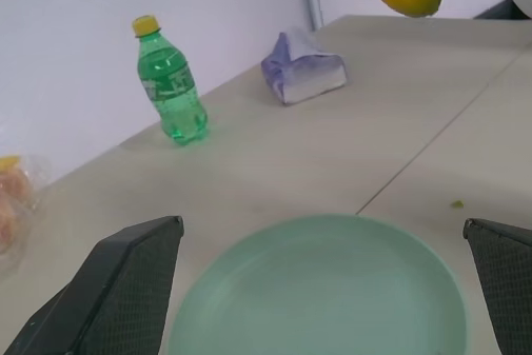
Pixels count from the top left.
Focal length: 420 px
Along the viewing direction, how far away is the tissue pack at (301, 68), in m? 0.560 meters
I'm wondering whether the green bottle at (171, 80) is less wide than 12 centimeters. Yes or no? Yes
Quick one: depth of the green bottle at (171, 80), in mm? 510 millimeters
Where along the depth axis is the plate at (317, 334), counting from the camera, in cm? 28.1 centimeters
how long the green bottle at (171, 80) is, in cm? 16.2 centimeters
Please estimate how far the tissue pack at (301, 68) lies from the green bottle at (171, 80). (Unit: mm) 172 millimeters
